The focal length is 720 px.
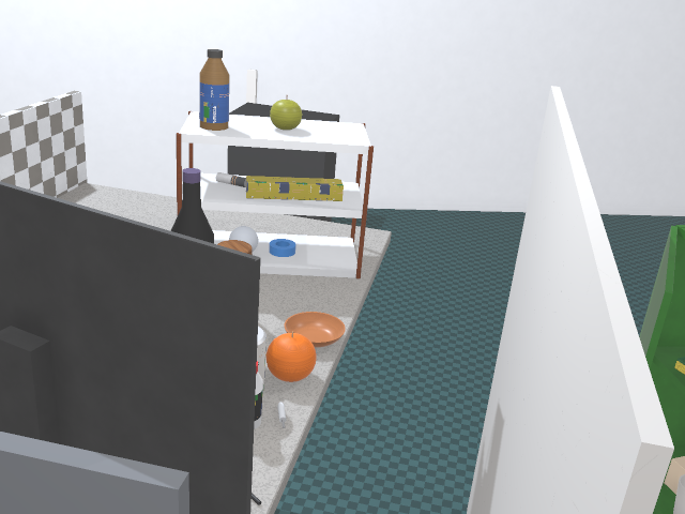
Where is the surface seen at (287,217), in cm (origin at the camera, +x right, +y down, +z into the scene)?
(-14.2, -10.1, 187.2)

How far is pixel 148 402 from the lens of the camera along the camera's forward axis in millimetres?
711

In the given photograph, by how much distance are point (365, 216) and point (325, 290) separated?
0.17 metres

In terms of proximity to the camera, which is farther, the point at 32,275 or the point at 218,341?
the point at 32,275

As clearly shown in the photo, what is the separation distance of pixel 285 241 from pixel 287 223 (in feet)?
0.67

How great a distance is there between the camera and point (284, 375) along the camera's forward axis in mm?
1167

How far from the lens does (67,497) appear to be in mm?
578

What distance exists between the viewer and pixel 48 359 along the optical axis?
74.9 centimetres

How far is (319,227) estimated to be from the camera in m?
1.83

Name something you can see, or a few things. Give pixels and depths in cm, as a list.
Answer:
- box [293, 189]: 153.2 cm
- bowl [316, 327]: 136.0 cm
- bottle [214, 93]: 143.8 cm

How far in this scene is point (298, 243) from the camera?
1.68m

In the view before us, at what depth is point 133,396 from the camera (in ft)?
2.36

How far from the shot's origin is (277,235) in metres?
1.72

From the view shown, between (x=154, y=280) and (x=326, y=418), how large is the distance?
1.93 metres

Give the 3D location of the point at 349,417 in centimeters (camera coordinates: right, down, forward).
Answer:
(2.4, 55.5, 251.5)

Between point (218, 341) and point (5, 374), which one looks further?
point (5, 374)

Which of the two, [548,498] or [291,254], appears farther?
[291,254]

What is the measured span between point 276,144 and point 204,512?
86.4 cm
